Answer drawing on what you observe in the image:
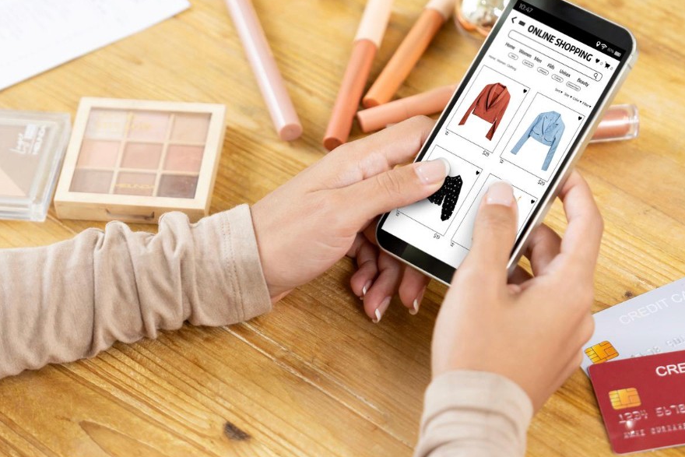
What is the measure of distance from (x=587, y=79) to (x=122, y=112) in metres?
0.37

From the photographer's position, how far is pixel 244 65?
2.76ft

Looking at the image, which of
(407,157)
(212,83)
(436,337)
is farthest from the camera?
(212,83)

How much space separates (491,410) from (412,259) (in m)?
0.15

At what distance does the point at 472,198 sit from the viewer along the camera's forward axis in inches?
25.7

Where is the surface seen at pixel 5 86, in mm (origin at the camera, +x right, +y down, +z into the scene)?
(-301, -127, 827)

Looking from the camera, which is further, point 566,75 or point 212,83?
point 212,83

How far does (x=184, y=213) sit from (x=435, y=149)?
0.20 meters

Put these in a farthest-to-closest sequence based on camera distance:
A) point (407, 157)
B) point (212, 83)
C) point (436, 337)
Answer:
point (212, 83) > point (407, 157) > point (436, 337)

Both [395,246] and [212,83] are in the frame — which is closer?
[395,246]

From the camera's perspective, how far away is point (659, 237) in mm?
713

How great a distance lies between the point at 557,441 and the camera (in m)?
0.61

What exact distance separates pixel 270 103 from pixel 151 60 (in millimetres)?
132

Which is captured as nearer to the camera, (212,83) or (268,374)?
(268,374)

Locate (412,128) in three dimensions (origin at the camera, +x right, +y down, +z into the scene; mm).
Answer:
(52, -74, 697)

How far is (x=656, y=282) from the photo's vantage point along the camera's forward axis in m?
0.69

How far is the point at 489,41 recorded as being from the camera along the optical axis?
685 mm

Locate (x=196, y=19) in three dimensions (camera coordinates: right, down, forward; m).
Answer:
(-0.14, -0.19, 0.87)

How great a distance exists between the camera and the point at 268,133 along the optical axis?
79 centimetres

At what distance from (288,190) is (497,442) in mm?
250

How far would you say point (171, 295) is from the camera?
2.11 feet

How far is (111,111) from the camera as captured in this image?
30.7 inches

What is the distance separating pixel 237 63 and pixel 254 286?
0.89ft
